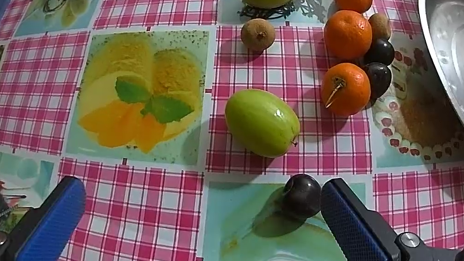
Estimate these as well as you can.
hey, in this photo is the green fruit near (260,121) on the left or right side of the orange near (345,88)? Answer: left
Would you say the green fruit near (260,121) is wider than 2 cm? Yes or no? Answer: Yes.
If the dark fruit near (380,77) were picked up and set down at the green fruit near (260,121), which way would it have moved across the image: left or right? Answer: left
